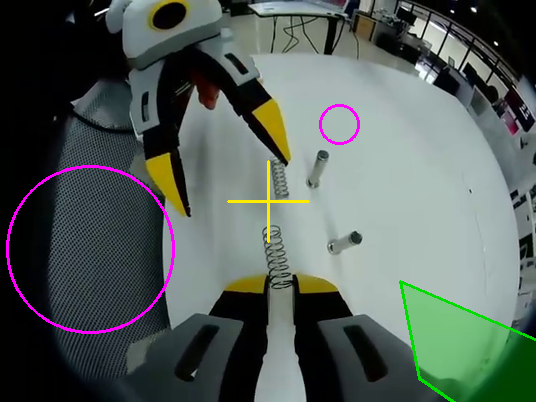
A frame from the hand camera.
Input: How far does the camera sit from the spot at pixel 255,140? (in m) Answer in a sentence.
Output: Seen from the camera, the spot at pixel 255,140 lies at a depth of 0.24 m.
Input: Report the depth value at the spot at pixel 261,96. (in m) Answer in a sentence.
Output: From where the picture was taken, the spot at pixel 261,96 is about 0.12 m away.
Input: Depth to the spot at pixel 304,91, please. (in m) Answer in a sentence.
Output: Seen from the camera, the spot at pixel 304,91 lies at a depth of 0.30 m.
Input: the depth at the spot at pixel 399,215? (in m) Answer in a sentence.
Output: The distance between the lens and the spot at pixel 399,215 is 0.20 m.
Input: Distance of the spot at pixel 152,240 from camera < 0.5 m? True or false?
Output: true
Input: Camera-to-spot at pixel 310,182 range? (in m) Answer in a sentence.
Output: The spot at pixel 310,182 is at a depth of 0.21 m.
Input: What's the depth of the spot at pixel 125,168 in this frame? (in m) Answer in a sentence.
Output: The distance from the camera to the spot at pixel 125,168 is 0.18 m.
